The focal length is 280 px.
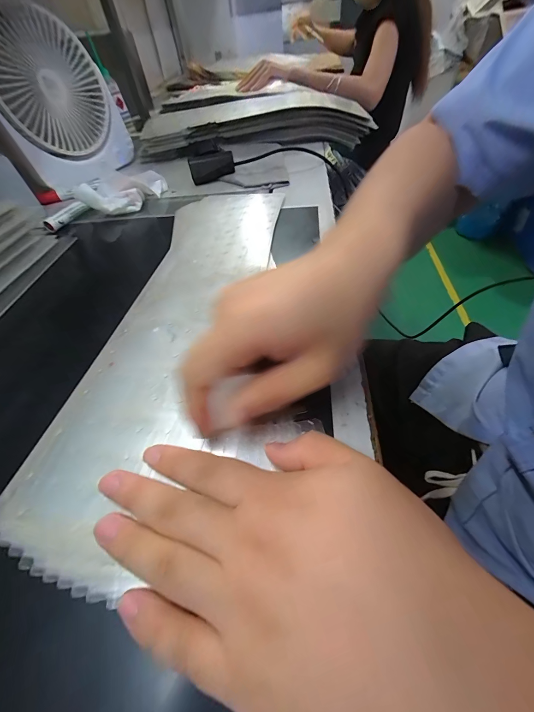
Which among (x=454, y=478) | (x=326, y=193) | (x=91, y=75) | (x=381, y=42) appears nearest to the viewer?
(x=454, y=478)

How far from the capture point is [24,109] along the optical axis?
38.8 cm

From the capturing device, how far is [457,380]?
0.374m

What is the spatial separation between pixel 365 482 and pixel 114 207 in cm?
45.6

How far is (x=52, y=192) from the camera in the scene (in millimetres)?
453

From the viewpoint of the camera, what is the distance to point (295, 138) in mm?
523

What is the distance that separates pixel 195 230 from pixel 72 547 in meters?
0.319

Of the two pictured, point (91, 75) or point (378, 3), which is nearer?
point (91, 75)

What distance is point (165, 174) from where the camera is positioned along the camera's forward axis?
504mm

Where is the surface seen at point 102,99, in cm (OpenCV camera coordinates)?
(-27.6, -42.9, 46.3)

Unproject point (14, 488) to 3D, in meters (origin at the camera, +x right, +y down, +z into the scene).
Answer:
(-0.148, 0.077, 0.162)

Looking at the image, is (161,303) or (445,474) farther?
(445,474)

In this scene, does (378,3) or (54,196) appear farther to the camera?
(378,3)

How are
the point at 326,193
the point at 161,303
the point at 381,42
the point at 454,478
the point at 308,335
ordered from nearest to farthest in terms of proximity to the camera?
the point at 308,335, the point at 161,303, the point at 454,478, the point at 326,193, the point at 381,42

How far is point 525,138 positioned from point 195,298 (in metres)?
0.273

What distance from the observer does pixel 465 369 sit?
0.380 m

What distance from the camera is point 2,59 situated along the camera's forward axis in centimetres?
36.7

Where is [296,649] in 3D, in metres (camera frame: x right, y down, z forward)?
(0.010, 0.095, 0.090)

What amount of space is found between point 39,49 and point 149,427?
1.823 feet

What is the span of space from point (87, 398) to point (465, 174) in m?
0.355

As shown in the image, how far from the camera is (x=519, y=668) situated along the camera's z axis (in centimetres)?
7.0

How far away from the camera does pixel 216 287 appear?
10.08 inches

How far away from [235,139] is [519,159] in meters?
0.466
